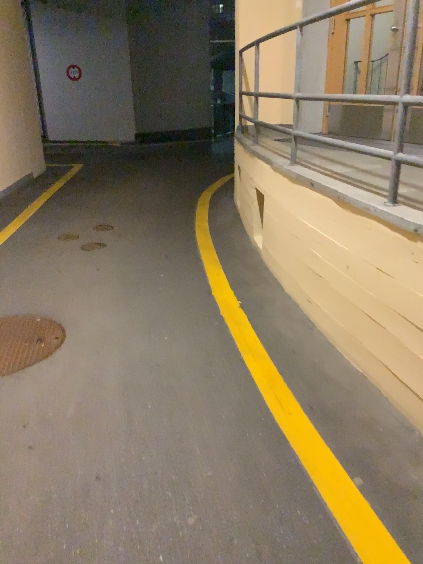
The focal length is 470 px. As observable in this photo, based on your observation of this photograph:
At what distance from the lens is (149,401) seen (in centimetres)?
238

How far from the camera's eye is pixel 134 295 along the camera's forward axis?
3.56 meters

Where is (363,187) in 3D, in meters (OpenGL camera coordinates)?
(0.85, 0.49, -2.59)

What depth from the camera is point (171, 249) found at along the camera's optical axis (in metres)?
4.52

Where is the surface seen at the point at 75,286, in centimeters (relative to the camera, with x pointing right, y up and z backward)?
(-109, -8, -374)

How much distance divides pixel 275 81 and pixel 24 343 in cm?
308

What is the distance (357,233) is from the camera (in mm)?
2445

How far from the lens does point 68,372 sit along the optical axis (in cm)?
263

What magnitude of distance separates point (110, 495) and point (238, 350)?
1.20 meters

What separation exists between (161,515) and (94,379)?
1.00 m

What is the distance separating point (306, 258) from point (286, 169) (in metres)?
0.70

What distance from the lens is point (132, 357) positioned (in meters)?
2.77

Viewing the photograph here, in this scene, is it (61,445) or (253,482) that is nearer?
(253,482)

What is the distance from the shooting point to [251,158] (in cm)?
451

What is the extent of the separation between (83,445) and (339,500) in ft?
3.62

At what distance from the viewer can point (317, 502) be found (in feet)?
5.80

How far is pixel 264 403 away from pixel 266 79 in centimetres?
317

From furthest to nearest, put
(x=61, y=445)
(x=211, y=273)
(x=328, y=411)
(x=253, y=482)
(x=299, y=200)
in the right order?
(x=211, y=273)
(x=299, y=200)
(x=328, y=411)
(x=61, y=445)
(x=253, y=482)

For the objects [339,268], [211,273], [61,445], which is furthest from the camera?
[211,273]

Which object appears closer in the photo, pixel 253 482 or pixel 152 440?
pixel 253 482

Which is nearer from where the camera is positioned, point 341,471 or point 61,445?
point 341,471

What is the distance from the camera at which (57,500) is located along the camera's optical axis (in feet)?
5.93

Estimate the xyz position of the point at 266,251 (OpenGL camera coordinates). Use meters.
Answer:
(0.49, 0.21, -4.08)
